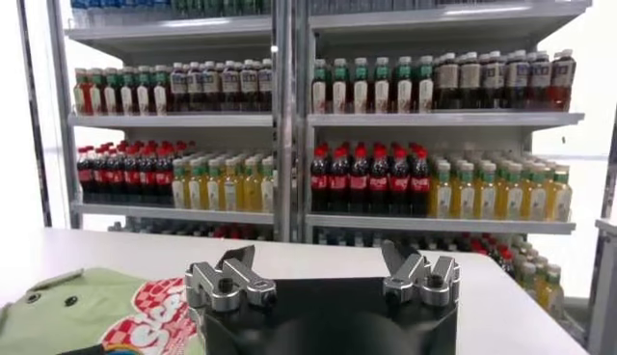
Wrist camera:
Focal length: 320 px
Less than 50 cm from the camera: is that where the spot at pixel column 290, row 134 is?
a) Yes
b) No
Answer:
b) No
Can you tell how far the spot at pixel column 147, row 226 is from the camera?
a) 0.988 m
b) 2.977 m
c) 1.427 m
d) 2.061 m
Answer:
c) 1.427 m
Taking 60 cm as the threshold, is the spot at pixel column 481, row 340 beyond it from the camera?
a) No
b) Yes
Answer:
a) No
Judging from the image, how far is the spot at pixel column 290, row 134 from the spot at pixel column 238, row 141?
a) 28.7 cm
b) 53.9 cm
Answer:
b) 53.9 cm
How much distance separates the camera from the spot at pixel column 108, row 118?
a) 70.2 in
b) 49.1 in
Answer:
b) 49.1 in
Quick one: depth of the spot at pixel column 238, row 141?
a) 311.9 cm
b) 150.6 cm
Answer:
b) 150.6 cm
